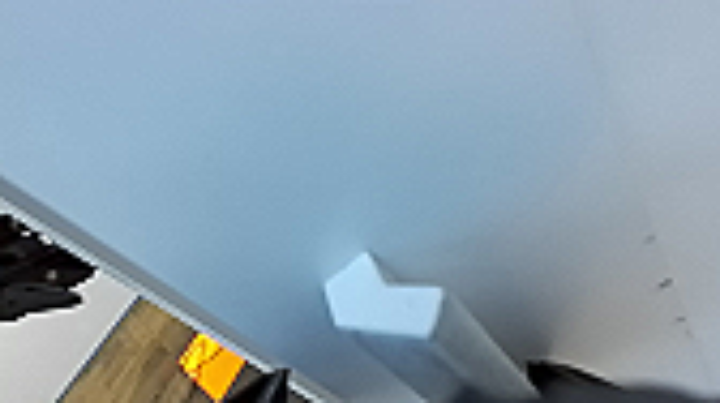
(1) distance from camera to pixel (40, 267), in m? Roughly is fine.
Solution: Around 0.38 m.
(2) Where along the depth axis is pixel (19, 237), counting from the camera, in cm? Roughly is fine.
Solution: Around 39 cm.
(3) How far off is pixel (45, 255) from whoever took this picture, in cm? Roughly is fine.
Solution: Around 39 cm.
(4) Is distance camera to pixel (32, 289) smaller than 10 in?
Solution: No.
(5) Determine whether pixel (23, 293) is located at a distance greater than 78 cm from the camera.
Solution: No.
